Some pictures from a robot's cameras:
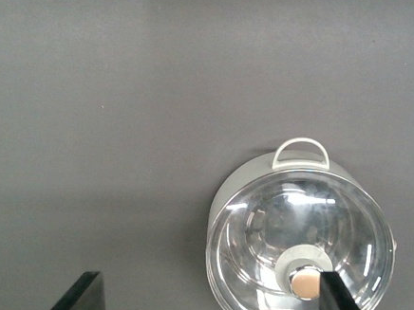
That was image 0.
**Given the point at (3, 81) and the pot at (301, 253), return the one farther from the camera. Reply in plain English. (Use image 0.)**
Given the point at (3, 81) and the pot at (301, 253), the farther one from the lens is the point at (3, 81).

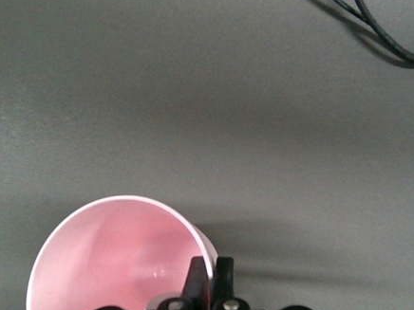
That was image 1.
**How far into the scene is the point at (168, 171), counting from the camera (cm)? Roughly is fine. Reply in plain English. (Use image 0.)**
Relative to the camera, the point at (168, 171) sits at a depth of 59 centimetres.

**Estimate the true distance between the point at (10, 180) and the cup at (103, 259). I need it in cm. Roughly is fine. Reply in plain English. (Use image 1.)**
A straight line from the point at (10, 180) to the cup at (103, 259) would be 10 centimetres long.

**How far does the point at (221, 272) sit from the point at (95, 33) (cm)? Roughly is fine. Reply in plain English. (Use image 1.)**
A straight line from the point at (95, 33) to the point at (221, 272) would be 18 centimetres long.

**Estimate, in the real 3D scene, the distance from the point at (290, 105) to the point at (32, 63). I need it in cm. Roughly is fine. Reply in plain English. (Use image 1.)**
The Euclidean distance from the point at (290, 105) to the point at (32, 63) measures 17 centimetres.

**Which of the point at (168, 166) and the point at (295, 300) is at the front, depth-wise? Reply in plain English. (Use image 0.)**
The point at (168, 166) and the point at (295, 300) differ in depth, and the closer of them is the point at (295, 300).

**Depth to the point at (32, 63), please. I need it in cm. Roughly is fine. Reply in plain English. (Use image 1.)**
The distance from the camera to the point at (32, 63) is 25 centimetres.

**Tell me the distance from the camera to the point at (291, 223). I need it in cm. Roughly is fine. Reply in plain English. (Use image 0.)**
The distance from the camera to the point at (291, 223) is 55 centimetres.

